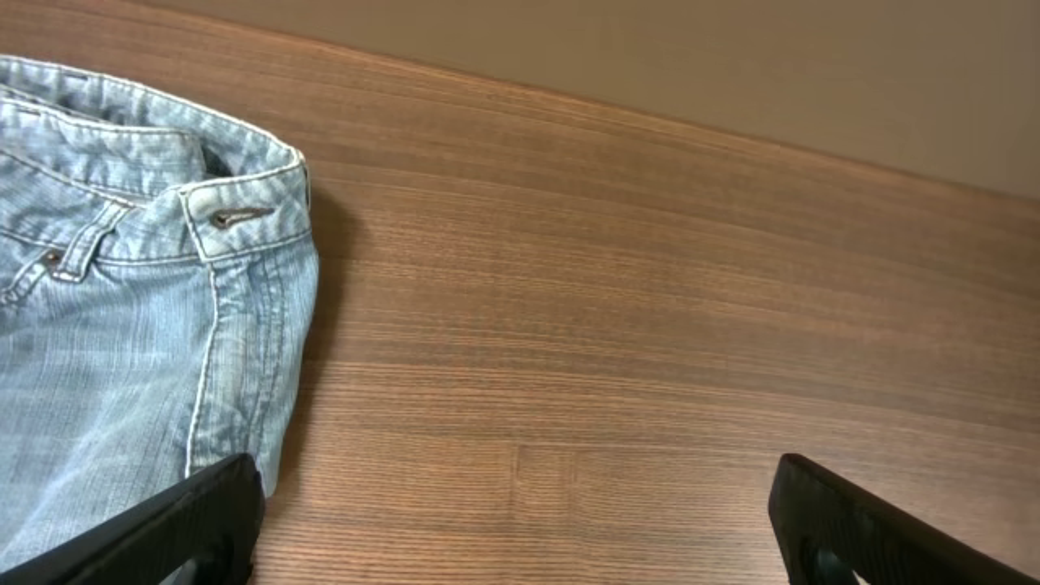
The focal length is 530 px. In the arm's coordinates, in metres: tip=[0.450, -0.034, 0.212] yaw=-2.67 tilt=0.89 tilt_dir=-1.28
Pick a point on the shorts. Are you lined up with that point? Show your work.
Shorts: at (114, 309)
Going straight down, the gripper lands at: (432, 511)
Gap right in the picture: about -0.172 m
Gap up in the picture: about 0.093 m
Picture right, in the arm's axes = (cos(yaw), sin(yaw)) = (cos(-2.67), sin(-2.67)) = (-0.891, -0.454)
Picture up, in the arm's axes = (-sin(yaw), cos(yaw)) = (0.454, -0.891)
Move = gap right * picture right + gap up * picture up = -0.172 * (-0.891, -0.454) + 0.093 * (0.454, -0.891) = (0.195, -0.005) m
Target = tip + move = (0.450, -0.034) + (0.195, -0.005) = (0.645, -0.039) m
Distance to move = sqrt(0.195^2 + (-0.005)^2) = 0.195 m
Lined up (within 0.02 m)? 0.195 >= 0.02, so no
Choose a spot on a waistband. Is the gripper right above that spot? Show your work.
Waistband: at (244, 205)
Going straight down, the gripper lands at: (432, 511)
Gap right in the picture: about -0.110 m
Gap up in the picture: about 0.140 m
Picture right, in the arm's axes = (cos(yaw), sin(yaw)) = (cos(-2.67), sin(-2.67)) = (-0.891, -0.454)
Picture up, in the arm's axes = (-sin(yaw), cos(yaw)) = (0.454, -0.891)
Move = gap right * picture right + gap up * picture up = -0.110 * (-0.891, -0.454) + 0.140 * (0.454, -0.891) = (0.162, -0.075) m
Target = tip + move = (0.450, -0.034) + (0.162, -0.075) = (0.612, -0.109) m
Distance to move = sqrt(0.162^2 + (-0.075)^2) = 0.179 m
Lined up (within 0.02 m)? 0.179 >= 0.02, so no
